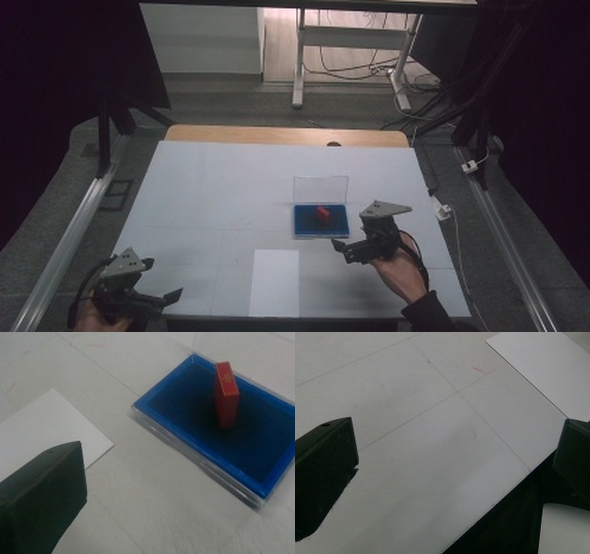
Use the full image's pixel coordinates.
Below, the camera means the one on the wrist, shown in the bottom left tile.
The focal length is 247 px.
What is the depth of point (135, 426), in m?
0.225
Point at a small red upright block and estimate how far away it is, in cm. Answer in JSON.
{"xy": [225, 394], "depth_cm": 16.4}
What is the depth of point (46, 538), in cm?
6.7
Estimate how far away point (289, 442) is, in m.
0.190
